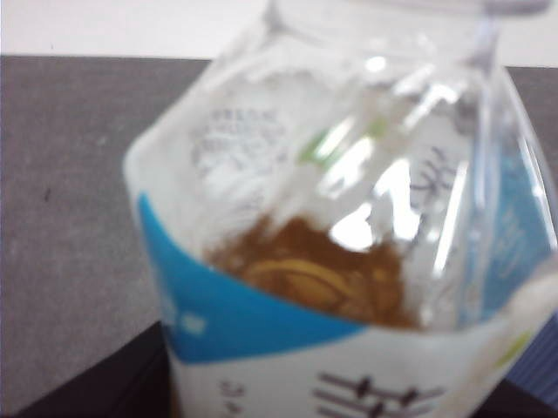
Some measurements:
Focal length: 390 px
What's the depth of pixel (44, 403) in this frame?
About 71 mm.
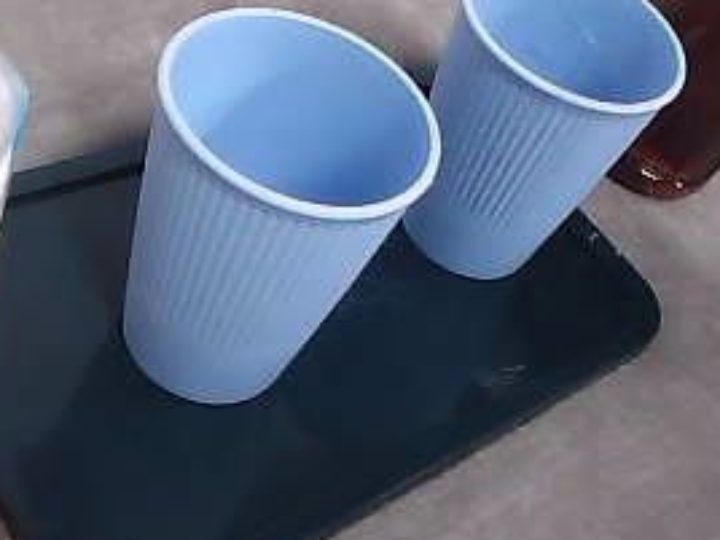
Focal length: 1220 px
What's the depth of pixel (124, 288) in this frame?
About 422 mm.
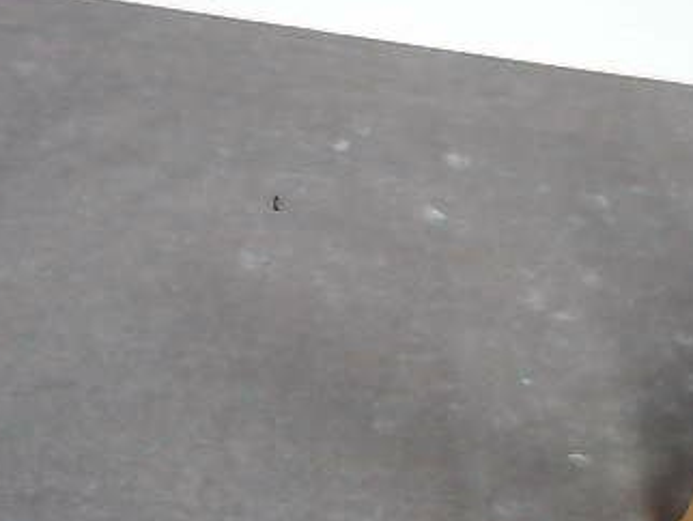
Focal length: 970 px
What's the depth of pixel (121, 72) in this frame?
About 593 mm.
